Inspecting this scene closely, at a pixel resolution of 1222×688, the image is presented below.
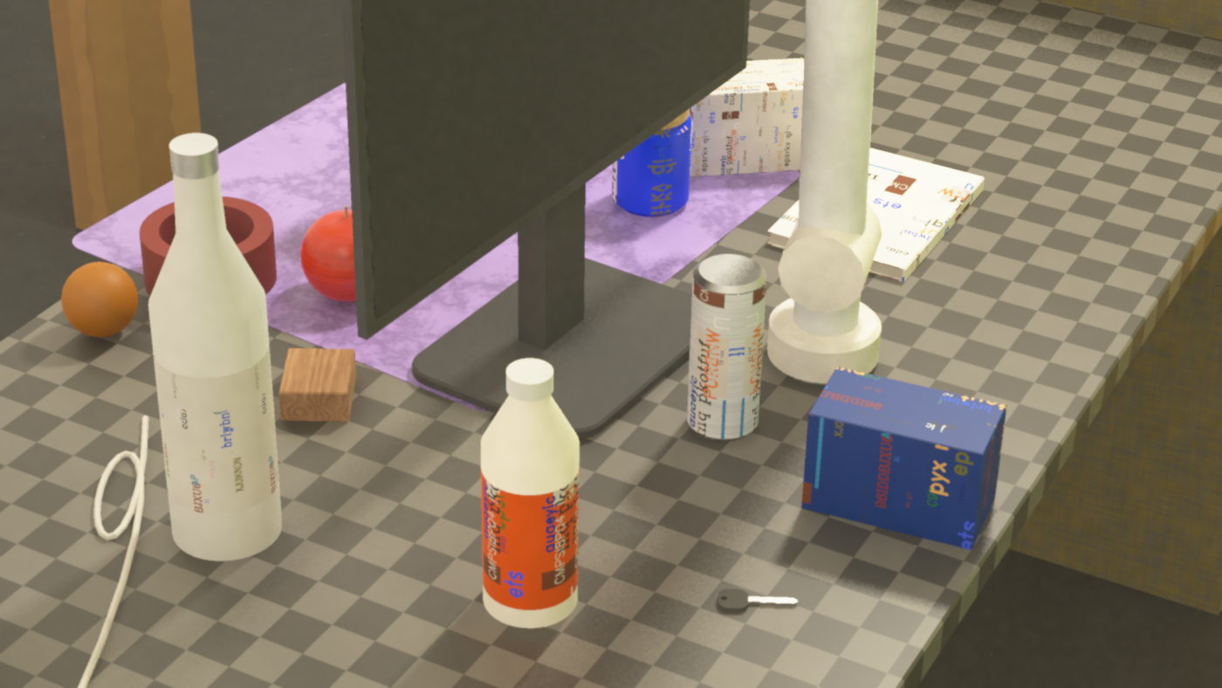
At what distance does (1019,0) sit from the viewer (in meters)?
2.42

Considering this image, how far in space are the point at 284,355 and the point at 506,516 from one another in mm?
384

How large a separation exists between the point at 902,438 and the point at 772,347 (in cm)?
23.3

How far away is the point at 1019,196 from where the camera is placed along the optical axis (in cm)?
207.2

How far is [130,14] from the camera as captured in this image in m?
3.24

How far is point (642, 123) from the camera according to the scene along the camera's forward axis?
183.1 centimetres

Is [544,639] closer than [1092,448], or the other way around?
[544,639]

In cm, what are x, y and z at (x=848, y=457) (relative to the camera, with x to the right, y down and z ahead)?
(16.5, 7.8, 164.2)

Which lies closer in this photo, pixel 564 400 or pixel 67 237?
pixel 564 400

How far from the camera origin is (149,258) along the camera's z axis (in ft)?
6.17

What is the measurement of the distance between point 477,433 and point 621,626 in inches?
9.67

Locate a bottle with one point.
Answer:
(213,374)

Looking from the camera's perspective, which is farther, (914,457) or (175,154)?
(914,457)

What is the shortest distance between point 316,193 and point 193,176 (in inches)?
22.51

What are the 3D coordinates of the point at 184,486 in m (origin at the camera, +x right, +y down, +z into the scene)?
(-0.287, 0.096, 1.592)

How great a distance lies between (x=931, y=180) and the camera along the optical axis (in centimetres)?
206.9

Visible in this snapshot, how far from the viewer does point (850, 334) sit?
1811mm

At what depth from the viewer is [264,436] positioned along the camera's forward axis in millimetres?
1588
